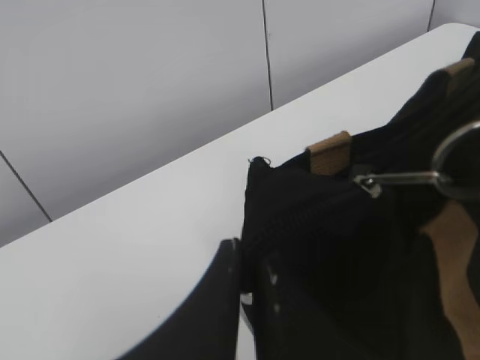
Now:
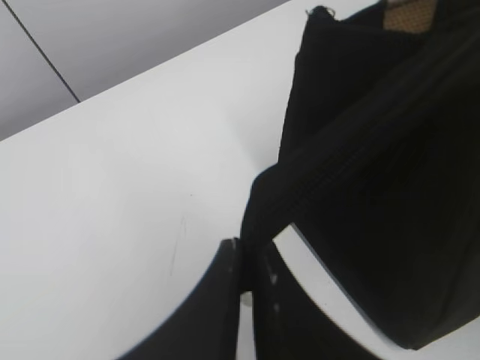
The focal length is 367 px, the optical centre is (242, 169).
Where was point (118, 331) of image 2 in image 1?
out of view
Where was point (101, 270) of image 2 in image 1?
out of view
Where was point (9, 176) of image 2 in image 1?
out of view
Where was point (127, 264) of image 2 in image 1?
out of view
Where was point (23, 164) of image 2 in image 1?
out of view
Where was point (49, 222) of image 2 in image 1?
[6, 354]
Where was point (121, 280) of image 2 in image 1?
out of view
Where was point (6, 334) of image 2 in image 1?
out of view
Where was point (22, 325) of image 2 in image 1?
out of view
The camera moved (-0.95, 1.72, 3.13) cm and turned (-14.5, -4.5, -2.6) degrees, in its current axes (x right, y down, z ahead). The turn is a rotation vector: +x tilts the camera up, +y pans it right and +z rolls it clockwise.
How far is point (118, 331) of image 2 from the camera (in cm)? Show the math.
Same point in image 1: out of view, so can't triangulate
Estimated depth ≈ 27.4 cm
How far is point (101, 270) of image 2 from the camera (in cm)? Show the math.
Same point in image 1: out of view, so can't triangulate
Estimated depth ≈ 30.4 cm
